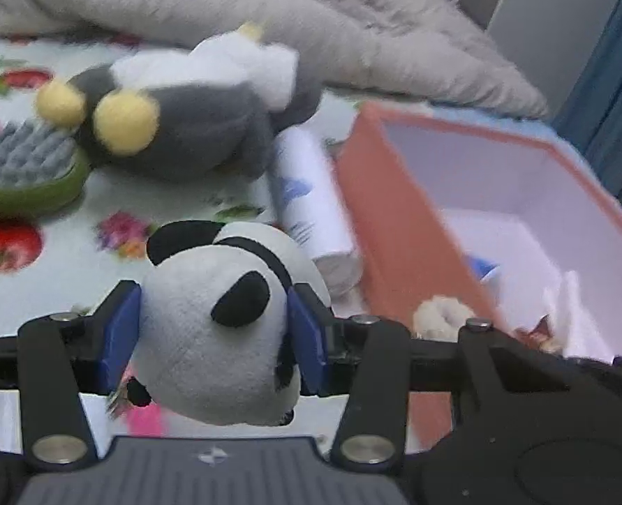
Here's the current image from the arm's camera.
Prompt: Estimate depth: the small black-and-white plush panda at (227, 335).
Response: about 135 mm

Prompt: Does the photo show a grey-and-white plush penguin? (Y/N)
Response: Y

